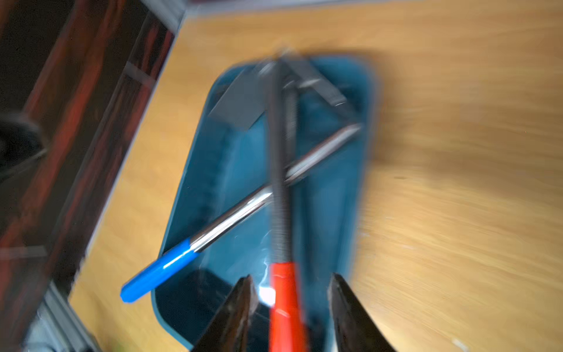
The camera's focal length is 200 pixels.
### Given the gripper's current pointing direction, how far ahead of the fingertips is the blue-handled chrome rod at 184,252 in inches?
4.4

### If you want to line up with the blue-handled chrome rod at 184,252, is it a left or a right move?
left

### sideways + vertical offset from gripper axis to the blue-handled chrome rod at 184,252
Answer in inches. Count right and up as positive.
-4.8, -3.8

